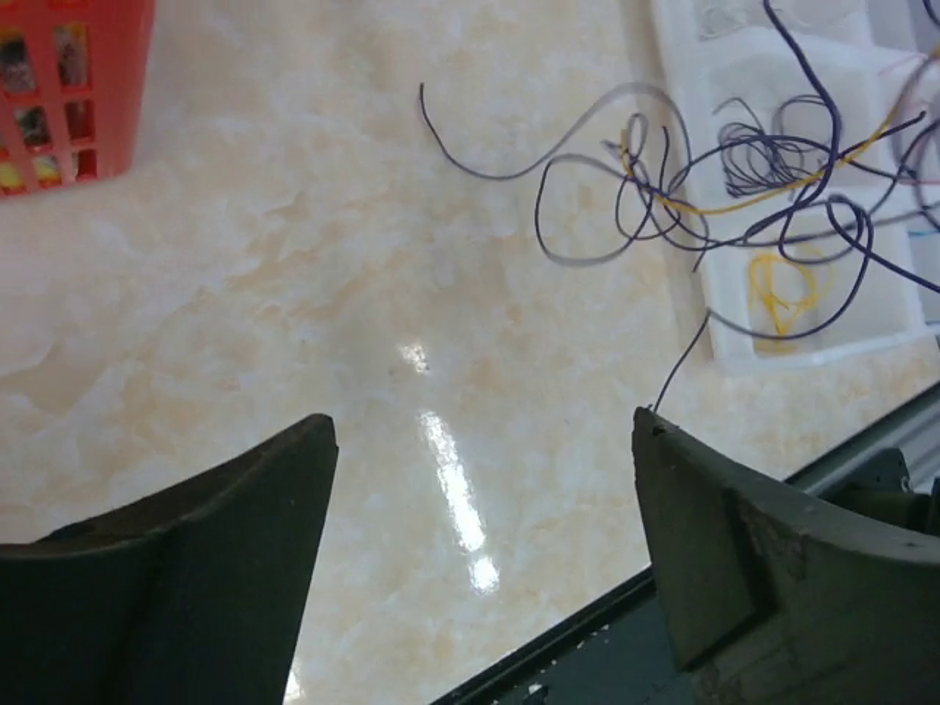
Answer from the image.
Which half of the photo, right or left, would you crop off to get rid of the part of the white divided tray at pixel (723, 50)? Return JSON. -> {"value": "right"}
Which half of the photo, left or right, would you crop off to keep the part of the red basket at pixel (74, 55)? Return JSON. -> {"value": "right"}
